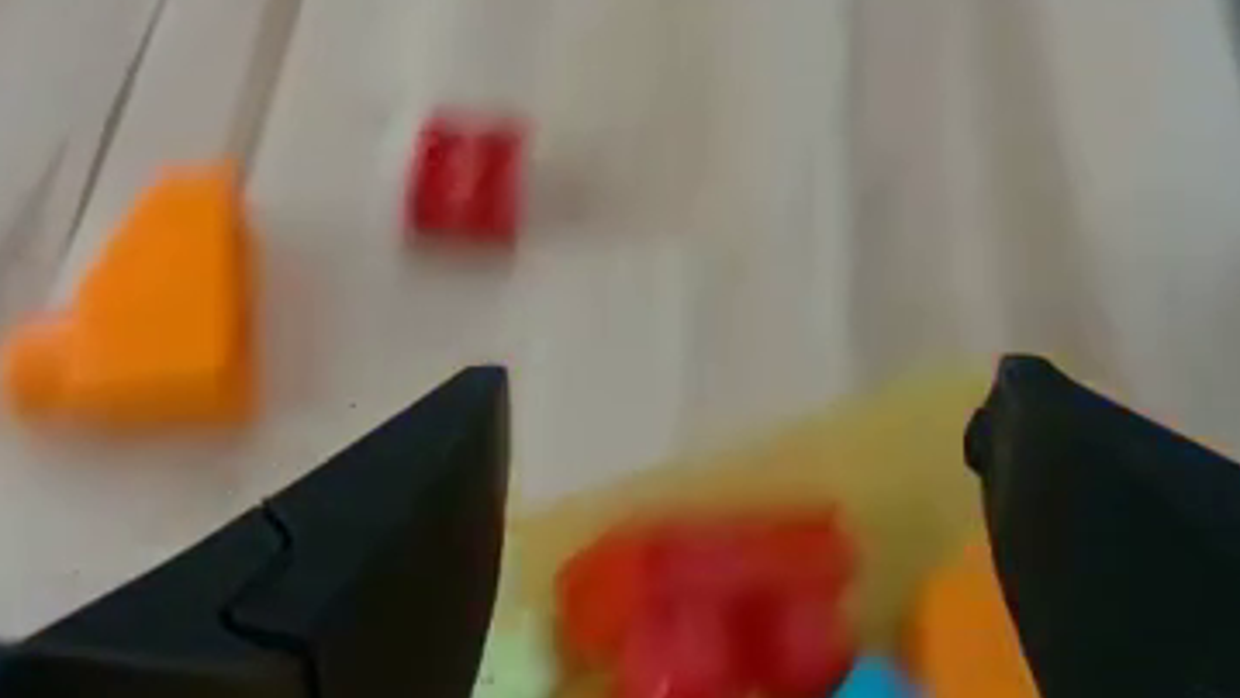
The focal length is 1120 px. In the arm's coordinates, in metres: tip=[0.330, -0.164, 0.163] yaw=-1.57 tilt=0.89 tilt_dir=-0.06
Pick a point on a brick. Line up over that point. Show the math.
Brick: pixel (464, 177)
Where the gripper would land: (646, 645)
Gap right in the picture ≈ -0.049 m
Gap up in the picture ≈ 0.128 m
Picture right, in the arm's axes = (cos(yaw), sin(yaw)) = (cos(-1.57), sin(-1.57)) = (0.001, -1.000)
Picture up, in the arm's axes = (-sin(yaw), cos(yaw)) = (1.000, 0.001)
Move = gap right × picture right + gap up × picture up = -0.049 × (0.001, -1.000) + 0.128 × (1.000, 0.001) = (0.128, 0.049) m
Goal = tip + move = (0.330, -0.164) + (0.128, 0.049) = (0.458, -0.115) m
Length of the move = √(0.128² + 0.049²) = 0.137 m
Lined up before the move (within 0.02 m)? 0.137 ≥ 0.02, so no
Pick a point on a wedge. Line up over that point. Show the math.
Wedge: pixel (143, 309)
Where the gripper would land: (646, 645)
Gap right in the picture ≈ -0.122 m
Gap up in the picture ≈ 0.079 m
Picture right, in the arm's axes = (cos(yaw), sin(yaw)) = (cos(-1.57), sin(-1.57)) = (0.001, -1.000)
Picture up, in the arm's axes = (-sin(yaw), cos(yaw)) = (1.000, 0.001)
Move = gap right × picture right + gap up × picture up = -0.122 × (0.001, -1.000) + 0.079 × (1.000, 0.001) = (0.079, 0.122) m
Goal = tip + move = (0.330, -0.164) + (0.079, 0.122) = (0.409, -0.042) m
Length of the move = √(0.079² + 0.122²) = 0.145 m
Lined up before the move (within 0.02 m)? 0.145 ≥ 0.02, so no
